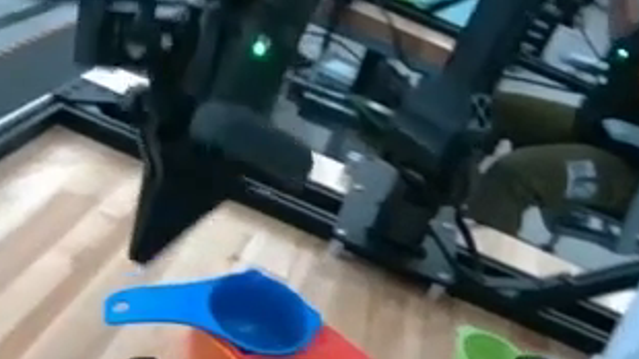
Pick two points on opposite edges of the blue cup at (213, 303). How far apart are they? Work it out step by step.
True span ≈ 12.8 cm
Edge pixels: (133, 287), (321, 325)
Span in the image = √((321 - 133)² + (325 - 287)²) = 192 px
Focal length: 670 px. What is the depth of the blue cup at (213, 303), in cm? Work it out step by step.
Distance from the camera = focal length × true span / span in the image = 670 × 12.8 / 192 = 44.7 cm
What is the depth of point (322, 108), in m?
2.783
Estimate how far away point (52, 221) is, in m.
0.556
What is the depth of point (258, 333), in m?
0.466
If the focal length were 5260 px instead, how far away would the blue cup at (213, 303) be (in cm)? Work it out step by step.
Distance from the camera = focal length × true span / span in the image = 5260 × 12.8 / 192 = 350.7 cm
